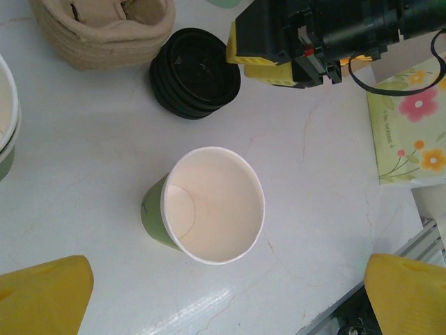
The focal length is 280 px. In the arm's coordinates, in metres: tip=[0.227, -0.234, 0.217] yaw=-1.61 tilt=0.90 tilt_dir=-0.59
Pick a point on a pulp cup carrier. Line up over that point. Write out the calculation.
Pulp cup carrier: at (105, 31)
Going straight down, the gripper lands at: (108, 255)
Error right in the image ≈ -0.037 m
Error up in the image ≈ 0.165 m
Image right, in the arm's axes = (cos(yaw), sin(yaw)) = (cos(-1.61), sin(-1.61)) = (-0.039, -0.999)
Image up, in the arm's axes = (-sin(yaw), cos(yaw)) = (0.999, -0.039)
Move = error right × image right + error up × image up = -0.037 × (-0.039, -0.999) + 0.165 × (0.999, -0.039) = (0.166, 0.031) m
Target = tip + move = (0.227, -0.234) + (0.166, 0.031) = (0.393, -0.203) m
Length of the move = √(0.166² + 0.031²) = 0.169 m
Lined up before moving (within 0.02 m)? 0.169 ≥ 0.02, so no
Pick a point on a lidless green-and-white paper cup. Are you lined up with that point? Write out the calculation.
Lidless green-and-white paper cup: at (212, 204)
Going straight down, the gripper lands at: (108, 255)
Error right in the image ≈ 0.089 m
Error up in the image ≈ 0.050 m
Image right, in the arm's axes = (cos(yaw), sin(yaw)) = (cos(-1.61), sin(-1.61)) = (-0.039, -0.999)
Image up, in the arm's axes = (-sin(yaw), cos(yaw)) = (0.999, -0.039)
Move = error right × image right + error up × image up = 0.089 × (-0.039, -0.999) + 0.050 × (0.999, -0.039) = (0.046, -0.091) m
Target = tip + move = (0.227, -0.234) + (0.046, -0.091) = (0.273, -0.325) m
Length of the move = √(0.046² + (-0.091)²) = 0.102 m
Lined up (within 0.02 m)? 0.102 ≥ 0.02, so no
